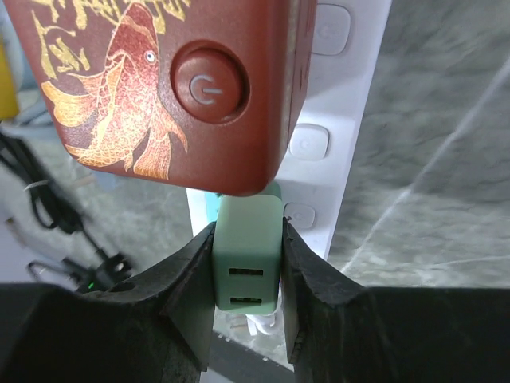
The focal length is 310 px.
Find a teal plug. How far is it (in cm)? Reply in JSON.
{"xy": [247, 245], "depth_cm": 11.2}
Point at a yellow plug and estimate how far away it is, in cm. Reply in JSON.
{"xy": [9, 111], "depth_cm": 21.8}
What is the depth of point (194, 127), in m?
0.063
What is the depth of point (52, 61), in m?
0.062
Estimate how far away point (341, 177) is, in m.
0.134
